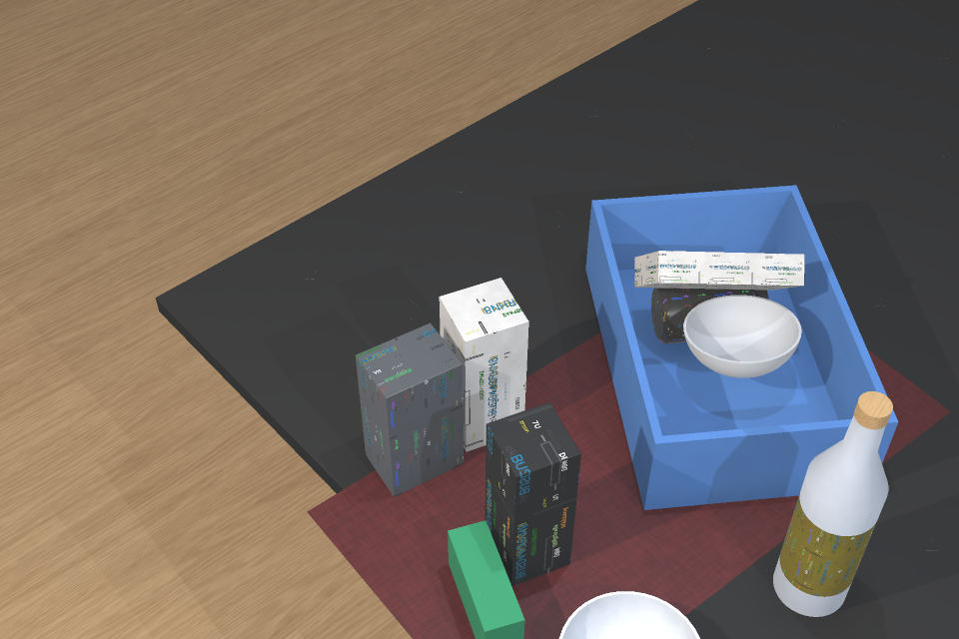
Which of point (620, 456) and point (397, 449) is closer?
point (397, 449)

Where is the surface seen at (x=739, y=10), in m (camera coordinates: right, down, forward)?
(0.424, -0.504, 2.067)

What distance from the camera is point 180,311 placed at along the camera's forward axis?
160.5 centimetres

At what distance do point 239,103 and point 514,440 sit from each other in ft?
6.40

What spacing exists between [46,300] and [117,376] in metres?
0.27

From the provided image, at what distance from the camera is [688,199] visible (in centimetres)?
157.4

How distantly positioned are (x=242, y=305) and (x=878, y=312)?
807 millimetres

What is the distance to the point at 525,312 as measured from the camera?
5.266 feet

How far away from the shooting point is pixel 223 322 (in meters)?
1.59

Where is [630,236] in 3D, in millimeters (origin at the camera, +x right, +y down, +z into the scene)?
(192, -106, 1609)

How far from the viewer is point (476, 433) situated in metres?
1.44

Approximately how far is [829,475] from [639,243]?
522 millimetres

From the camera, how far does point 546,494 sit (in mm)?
1234

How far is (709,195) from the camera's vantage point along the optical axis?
62.08 inches

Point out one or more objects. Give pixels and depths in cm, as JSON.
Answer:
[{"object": "box", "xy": [486, 353], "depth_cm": 134.3}]

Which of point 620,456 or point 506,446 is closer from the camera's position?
point 506,446

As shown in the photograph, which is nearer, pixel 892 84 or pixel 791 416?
pixel 791 416

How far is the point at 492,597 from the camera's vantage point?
49.36 inches
